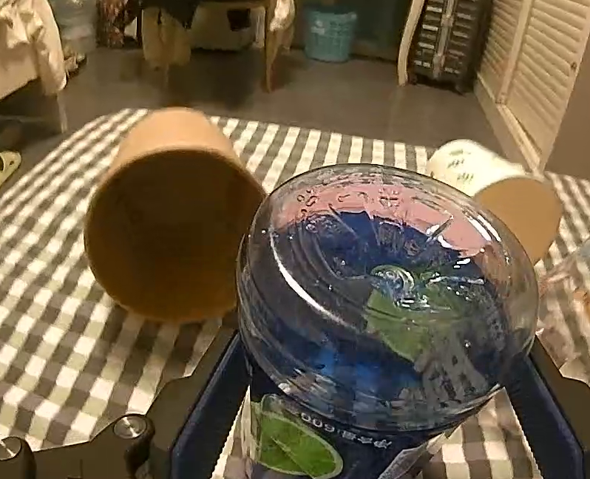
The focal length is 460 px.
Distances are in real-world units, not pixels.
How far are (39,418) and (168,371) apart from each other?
0.210ft

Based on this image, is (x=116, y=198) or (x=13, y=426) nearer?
(x=13, y=426)

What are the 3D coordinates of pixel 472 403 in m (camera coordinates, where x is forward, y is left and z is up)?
(0.082, -0.034, -0.034)

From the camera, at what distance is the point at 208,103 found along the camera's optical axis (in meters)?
1.80

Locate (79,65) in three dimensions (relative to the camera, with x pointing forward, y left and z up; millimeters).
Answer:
(2137, 1202, 901)

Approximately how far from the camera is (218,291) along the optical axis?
22.3 cm

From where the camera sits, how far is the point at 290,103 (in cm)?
186.8

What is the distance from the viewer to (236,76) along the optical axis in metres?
2.09

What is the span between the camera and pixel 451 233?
0.340ft

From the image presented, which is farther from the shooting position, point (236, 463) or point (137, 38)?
point (137, 38)

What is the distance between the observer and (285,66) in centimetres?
225.6

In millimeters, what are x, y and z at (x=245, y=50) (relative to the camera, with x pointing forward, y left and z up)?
(2377, 307, 1039)

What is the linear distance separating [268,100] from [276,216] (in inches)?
73.42

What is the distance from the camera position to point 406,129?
1750 millimetres

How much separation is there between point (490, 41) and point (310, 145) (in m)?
2.14

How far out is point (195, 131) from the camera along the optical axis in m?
0.20

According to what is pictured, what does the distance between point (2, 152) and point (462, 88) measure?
6.975 feet

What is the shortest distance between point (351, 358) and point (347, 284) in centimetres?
1.5

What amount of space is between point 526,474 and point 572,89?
118.5 cm

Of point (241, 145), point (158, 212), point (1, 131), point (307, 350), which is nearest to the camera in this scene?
point (307, 350)

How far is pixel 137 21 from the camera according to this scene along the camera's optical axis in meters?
2.25

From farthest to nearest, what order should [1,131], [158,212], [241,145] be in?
[1,131]
[241,145]
[158,212]

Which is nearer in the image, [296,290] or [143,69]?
[296,290]
